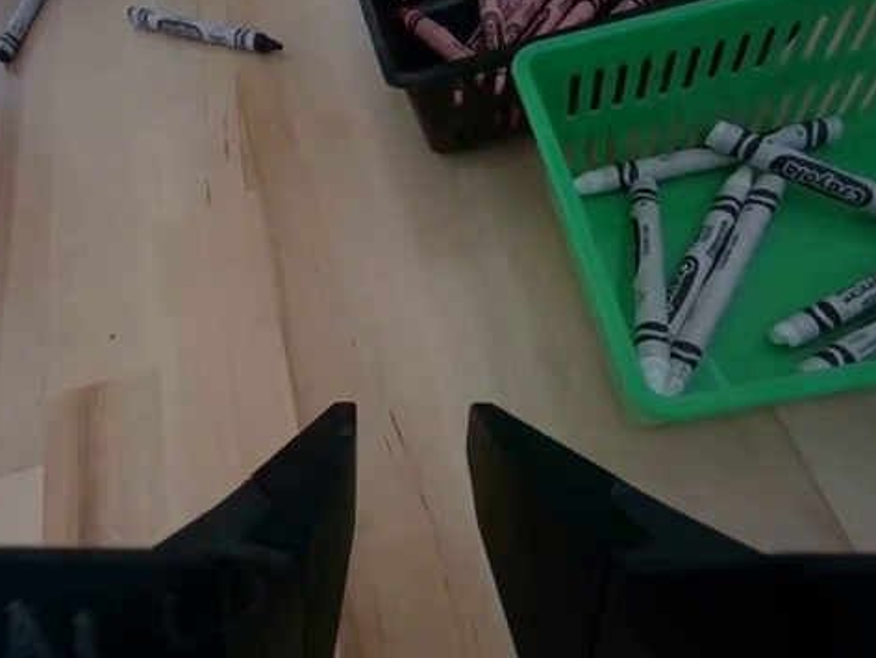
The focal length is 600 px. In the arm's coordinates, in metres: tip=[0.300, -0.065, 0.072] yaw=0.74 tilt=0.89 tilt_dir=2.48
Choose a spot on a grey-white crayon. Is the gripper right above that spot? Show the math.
Grey-white crayon: pixel (854, 191)
Spot straight below the gripper: (451, 524)
Offset right in the picture ≈ 0.130 m
Offset up in the picture ≈ 0.089 m
Picture right, in the arm's axes = (cos(yaw), sin(yaw)) = (cos(0.74), sin(0.74)) = (0.738, 0.674)
Picture up, in the arm's axes = (-sin(yaw), cos(yaw)) = (-0.674, 0.738)
Move = offset right × picture right + offset up × picture up = 0.130 × (0.738, 0.674) + 0.089 × (-0.674, 0.738) = (0.036, 0.153) m
New position = tip + move = (0.300, -0.065) + (0.036, 0.153) = (0.336, 0.088) m
Distance to move = √(0.036² + 0.153²) = 0.157 m
Lined up (within 0.02 m)? 0.157 ≥ 0.02, so no
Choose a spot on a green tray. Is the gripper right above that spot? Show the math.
Green tray: pixel (763, 58)
Spot straight below the gripper: (451, 524)
Offset right in the picture ≈ 0.107 m
Offset up in the picture ≈ 0.123 m
Picture right, in the arm's axes = (cos(yaw), sin(yaw)) = (cos(0.74), sin(0.74)) = (0.738, 0.674)
Picture up, in the arm's axes = (-sin(yaw), cos(yaw)) = (-0.674, 0.738)
Move = offset right × picture right + offset up × picture up = 0.107 × (0.738, 0.674) + 0.123 × (-0.674, 0.738) = (-0.004, 0.163) m
New position = tip + move = (0.300, -0.065) + (-0.004, 0.163) = (0.296, 0.098) m
Distance to move = √((-0.004)² + 0.163²) = 0.163 m
Lined up (within 0.02 m)? 0.163 ≥ 0.02, so no
